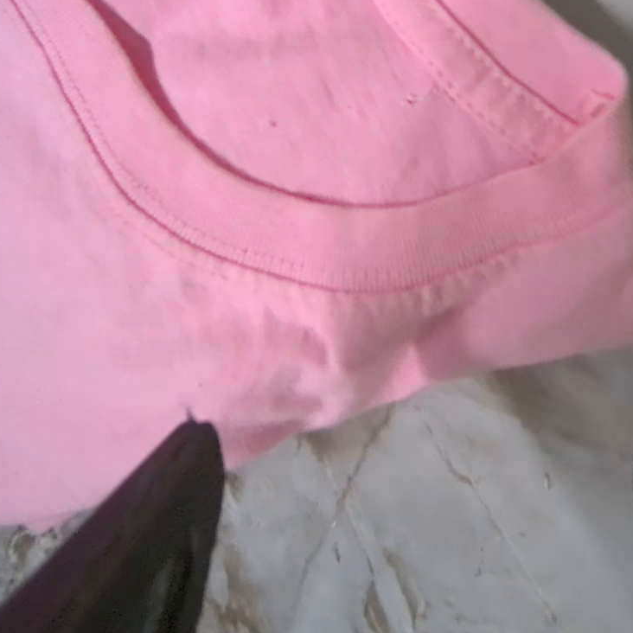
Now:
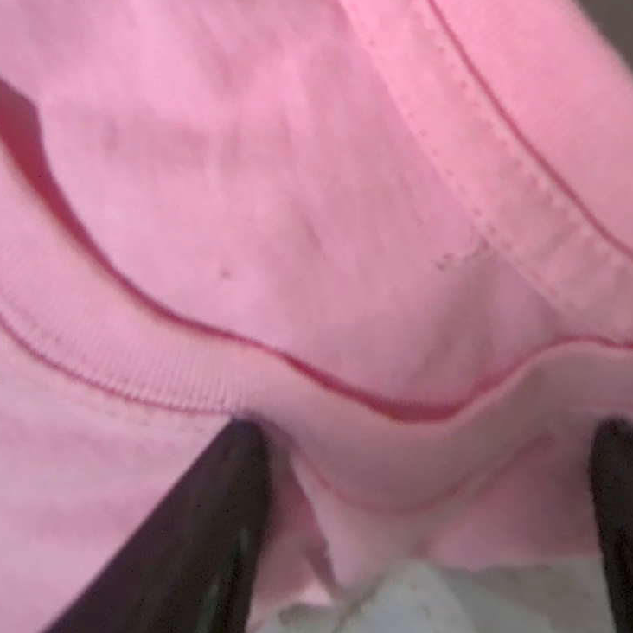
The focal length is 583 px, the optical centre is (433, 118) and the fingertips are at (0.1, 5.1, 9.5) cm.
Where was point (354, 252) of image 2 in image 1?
[354, 100]
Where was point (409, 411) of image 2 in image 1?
[392, 205]
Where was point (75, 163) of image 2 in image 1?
[175, 70]
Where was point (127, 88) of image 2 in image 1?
[210, 21]
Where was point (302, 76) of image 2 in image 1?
[321, 0]
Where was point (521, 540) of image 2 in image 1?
[493, 340]
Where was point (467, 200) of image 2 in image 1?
[423, 57]
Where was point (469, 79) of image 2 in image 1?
out of view
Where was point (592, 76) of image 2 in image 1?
out of view
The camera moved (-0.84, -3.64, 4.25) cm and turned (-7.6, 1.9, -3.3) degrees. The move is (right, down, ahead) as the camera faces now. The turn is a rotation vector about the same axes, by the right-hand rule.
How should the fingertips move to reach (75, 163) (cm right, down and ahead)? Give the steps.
In image 1: (175, 70)
Lens distortion: small
Without the rotation = (175, 70) rotated by (7.6, -1.9, 3.3) degrees = (151, -27)
Parallax in y = -27 - 163 = -190 px
Pixels from centre = -27 - 118 = -145 px
Depth = (focal length * move down - pixels from centre * move ahead) / parallax = (583 * (-3.64) - (-145) * 4.25) / (-190) = (-2122.12 - (-616.25)) / (-190) = -1505.87 / (-190) = 7.9 cm
Right of the camera = (x - centre x) * depth / focal length = (75 - 433) * 7.9 / 583 = -4.9 cm
Down from the camera = (y - centre y) * depth / focal length = (163 - 118) * 7.9 / 583 = 0.6 cm
Offset = (right, down, depth) - fingertips = (-4.9, 0.6, 7.9) - (0.1, 5.1, 9.5) = (-5.0, -4.5, -1.6) cm
Would closing now pinch that exact spot? no
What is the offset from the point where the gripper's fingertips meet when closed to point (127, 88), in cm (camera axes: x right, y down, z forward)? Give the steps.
In image 1: (210, 21)
Lens distortion: small
Without the rotation = (210, 21) rotated by (7.6, -1.9, 3.3) degrees = (188, -77)
Parallax in y = -77 - 88 = -165 px
Pixels from centre = -77 - 118 = -195 px
Depth = (focal length * move down - pixels from centre * move ahead) / parallax = (583 * (-3.64) - (-195) * 4.25) / (-165) = (-2122.12 - (-828.75)) / (-165) = -1293.37 / (-165) = 7.8 cm
Right of the camera = (x - centre x) * depth / focal length = (127 - 433) * 7.8 / 583 = -4.1 cm
Down from the camera = (y - centre y) * depth / focal length = (88 - 118) * 7.8 / 583 = -0.4 cm
Offset = (right, down, depth) - fingertips = (-4.1, -0.4, 7.8) - (0.1, 5.1, 9.5) = (-4.2, -5.5, -1.7) cm
Would closing now pinch that exact spot? no
